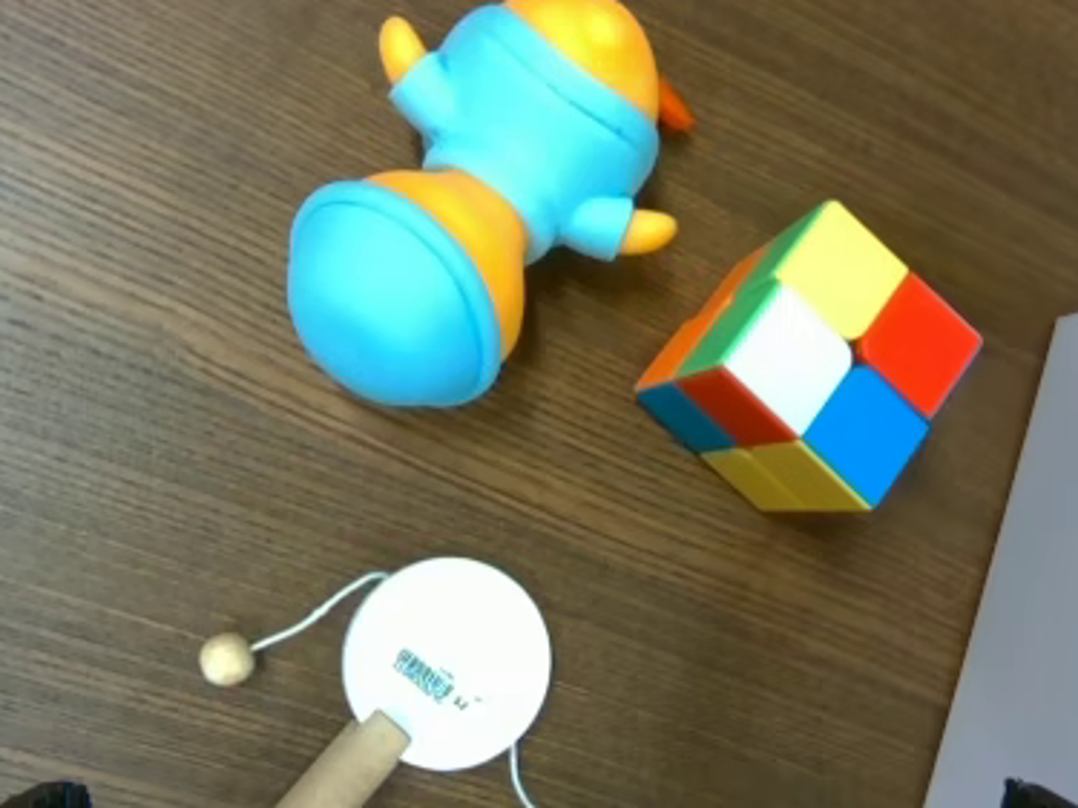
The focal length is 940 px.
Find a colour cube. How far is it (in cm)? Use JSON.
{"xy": [797, 383], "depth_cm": 20.2}
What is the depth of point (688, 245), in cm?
25.3
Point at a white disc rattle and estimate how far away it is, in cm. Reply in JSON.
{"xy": [447, 651], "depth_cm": 22.1}
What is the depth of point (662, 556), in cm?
24.7
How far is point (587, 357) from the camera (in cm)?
24.4
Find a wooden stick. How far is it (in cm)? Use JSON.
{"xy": [357, 760], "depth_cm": 21.0}
